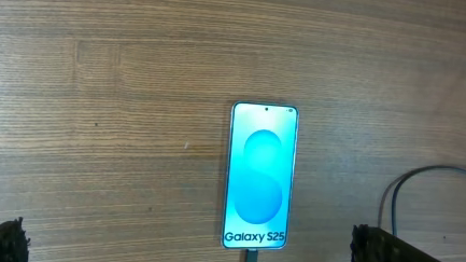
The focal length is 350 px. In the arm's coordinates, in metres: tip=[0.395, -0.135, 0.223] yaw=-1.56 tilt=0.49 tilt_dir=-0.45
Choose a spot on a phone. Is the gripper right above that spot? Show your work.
Phone: at (260, 175)
Spot straight below the gripper: (137, 149)
Gap right in the picture ≈ 0.122 m
Gap up in the picture ≈ -0.026 m
Picture right, in the arm's axes = (cos(yaw), sin(yaw)) = (cos(-1.56), sin(-1.56)) = (0.011, -1.000)
Picture up, in the arm's axes = (-sin(yaw), cos(yaw)) = (1.000, 0.011)
Move = gap right × picture right + gap up × picture up = 0.122 × (0.011, -1.000) + (-0.026) × (1.000, 0.011) = (-0.025, -0.122) m
New position = tip + move = (0.395, -0.135) + (-0.025, -0.122) = (0.370, -0.257) m
Length of the move = √((-0.025)² + (-0.122)²) = 0.125 m
Lined up (within 0.02 m)? 0.125 ≥ 0.02, so no
